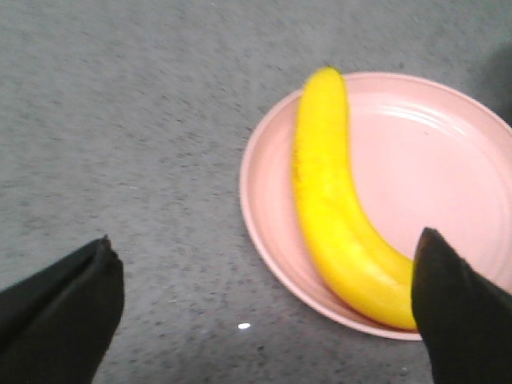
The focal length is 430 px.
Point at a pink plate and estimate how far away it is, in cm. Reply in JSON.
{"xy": [439, 163], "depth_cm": 30.8}
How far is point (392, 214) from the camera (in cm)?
28.9
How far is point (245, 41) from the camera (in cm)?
38.4
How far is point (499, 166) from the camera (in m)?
0.300
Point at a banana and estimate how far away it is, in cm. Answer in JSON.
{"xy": [362, 268], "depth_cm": 22.6}
